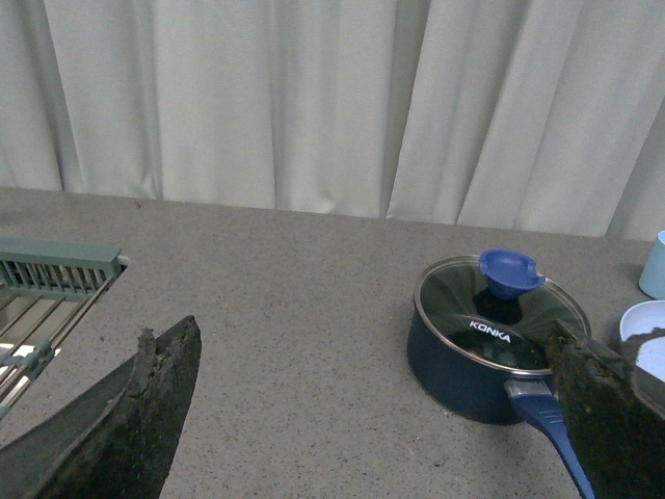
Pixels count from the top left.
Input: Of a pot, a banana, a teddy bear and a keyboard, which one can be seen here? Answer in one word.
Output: Pot
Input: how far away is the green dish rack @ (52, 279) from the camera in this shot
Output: 0.614 m.
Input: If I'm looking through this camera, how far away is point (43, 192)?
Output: 0.740 m.
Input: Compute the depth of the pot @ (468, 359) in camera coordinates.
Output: 0.357 m.
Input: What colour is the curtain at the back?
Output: White or pale grey
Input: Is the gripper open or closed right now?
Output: It's open
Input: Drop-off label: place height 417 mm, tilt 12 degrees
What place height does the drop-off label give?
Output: The label gives a place height of 417 mm.
